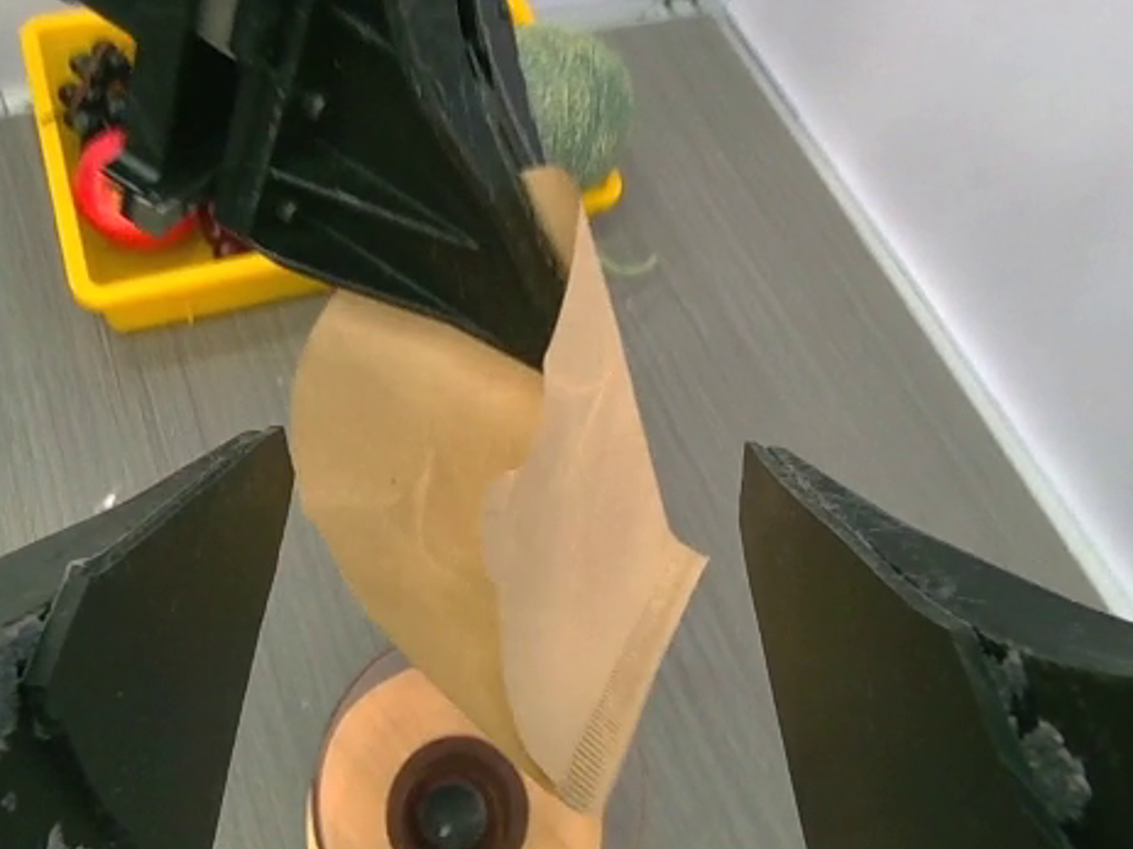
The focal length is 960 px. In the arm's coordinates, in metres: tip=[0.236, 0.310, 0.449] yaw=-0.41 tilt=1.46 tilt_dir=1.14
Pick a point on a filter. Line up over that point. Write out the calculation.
Filter: at (475, 495)
Where the gripper would land: (377, 773)
Offset right in the image ≈ 0.003 m
Offset up in the image ≈ 0.021 m
Image right, in the arm's axes = (cos(yaw), sin(yaw)) = (cos(-0.41), sin(-0.41)) = (0.917, -0.399)
Image up, in the arm's axes = (-sin(yaw), cos(yaw)) = (0.399, 0.917)
Move = offset right · image right + offset up · image up = 0.003 · (0.917, -0.399) + 0.021 · (0.399, 0.917) = (0.011, 0.018) m
Target = tip + move = (0.236, 0.310) + (0.011, 0.018) = (0.247, 0.328) m
Length of the move = √(0.011² + 0.018²) = 0.021 m
Lined up before the move (within 0.02 m)? 0.021 ≥ 0.02, so no
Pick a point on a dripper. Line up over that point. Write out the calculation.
Dripper: at (368, 840)
Where the gripper would land: (377, 773)
Offset right in the image ≈ -0.001 m
Offset up in the image ≈ -0.025 m
Image right, in the arm's axes = (cos(yaw), sin(yaw)) = (cos(-0.41), sin(-0.41)) = (0.917, -0.399)
Image up, in the arm's axes = (-sin(yaw), cos(yaw)) = (0.399, 0.917)
Move = offset right · image right + offset up · image up = -0.001 · (0.917, -0.399) + (-0.025) · (0.399, 0.917) = (-0.011, -0.023) m
Target = tip + move = (0.236, 0.310) + (-0.011, -0.023) = (0.225, 0.287) m
Length of the move = √((-0.011)² + (-0.023)²) = 0.025 m
Lined up before the move (within 0.02 m)? 0.025 ≥ 0.02, so no
